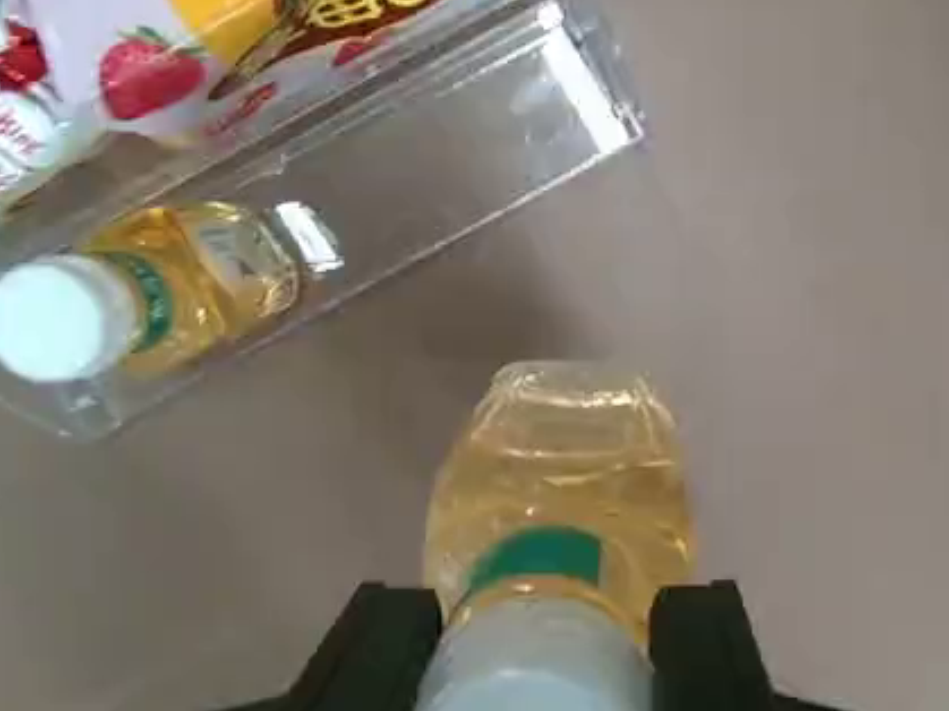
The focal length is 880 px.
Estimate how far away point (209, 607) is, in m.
0.464
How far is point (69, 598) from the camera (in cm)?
45.8
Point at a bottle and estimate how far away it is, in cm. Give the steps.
Pixel: (168, 284)
Endpoints: (106, 228), (171, 370)
Apparent span = sqrt((171 - 106)**2 + (370 - 228)**2) = 156 px
Physical span ~ 5.9 cm
Distance from the camera = focal length * physical span / apparent span = 880 * 5.9 / 156 = 33.3 cm
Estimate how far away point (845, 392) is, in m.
0.468
